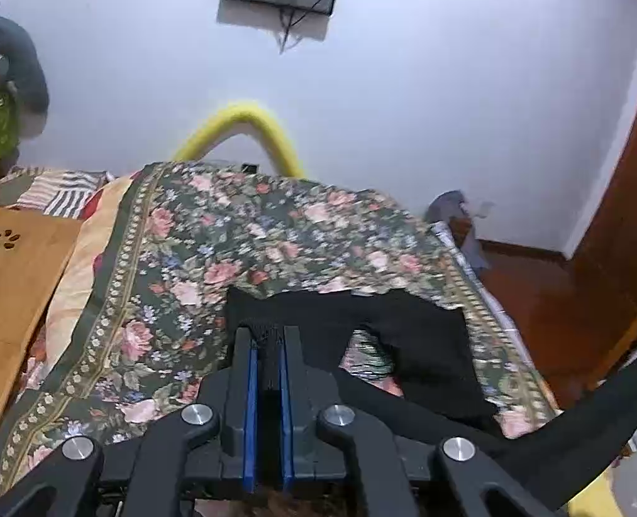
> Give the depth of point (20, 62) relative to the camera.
97 centimetres
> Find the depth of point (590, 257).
200 centimetres
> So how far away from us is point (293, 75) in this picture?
138 centimetres
